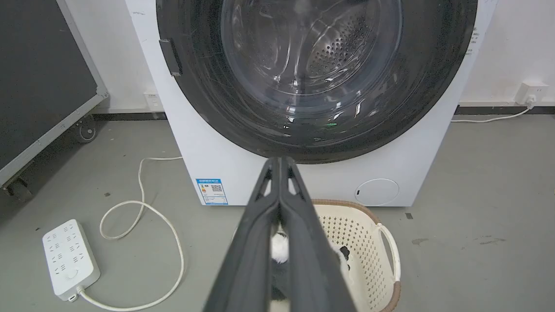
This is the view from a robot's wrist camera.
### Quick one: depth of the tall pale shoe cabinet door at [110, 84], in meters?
not in view

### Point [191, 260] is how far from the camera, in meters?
approx. 0.623 m

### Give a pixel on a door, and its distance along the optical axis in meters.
[317, 63], 0.464 m

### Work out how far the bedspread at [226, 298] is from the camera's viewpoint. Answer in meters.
not in this picture

